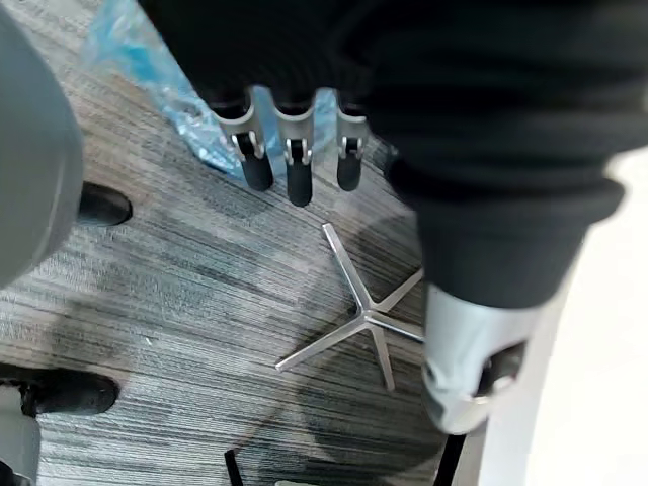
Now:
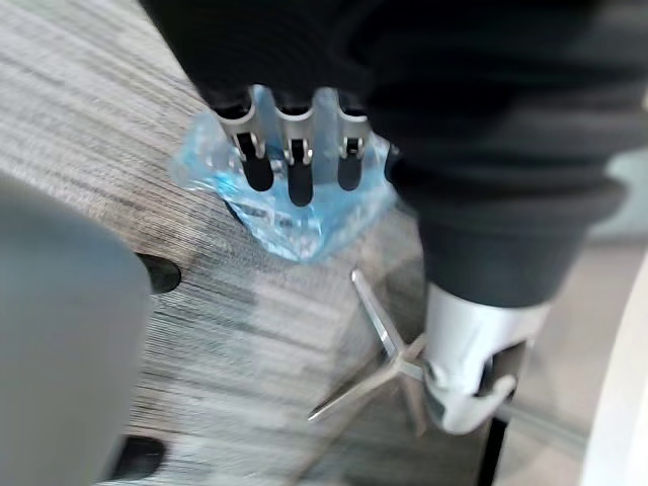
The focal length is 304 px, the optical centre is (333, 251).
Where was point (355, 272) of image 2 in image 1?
[327, 226]
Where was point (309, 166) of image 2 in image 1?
on the gripper
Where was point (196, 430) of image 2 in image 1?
[151, 371]
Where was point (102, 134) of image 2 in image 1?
[45, 50]
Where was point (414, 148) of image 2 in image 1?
on the gripper
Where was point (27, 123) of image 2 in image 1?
out of view
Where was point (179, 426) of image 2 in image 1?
[132, 365]
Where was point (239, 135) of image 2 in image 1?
on the gripper
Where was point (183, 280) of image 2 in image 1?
[135, 215]
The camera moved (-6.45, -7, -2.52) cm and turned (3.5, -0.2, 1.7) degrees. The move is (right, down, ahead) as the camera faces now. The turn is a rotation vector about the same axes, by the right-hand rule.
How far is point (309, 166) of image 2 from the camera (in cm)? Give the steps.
Same point in image 1: it moves with the camera, so can't triangulate
Depth ≈ 16.0 cm
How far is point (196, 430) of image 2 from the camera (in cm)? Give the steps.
Same point in image 1: (151, 371)
Lens distortion: small
Without the rotation = (151, 371) rotated by (-3.5, 0.2, -1.7) degrees = (152, 398)
Disparity in x = 152 - 196 = -44 px
Pixels from centre = 152 - 333 = -181 px
Depth = (focal length · move right - pixels from centre · move ahead) / disparity = (304 · (-6.45) - (-181) · (-2.52)) / (-44) = (-1960.8 - 456.12) / (-44) = -2416.92 / (-44) = 54.9 cm
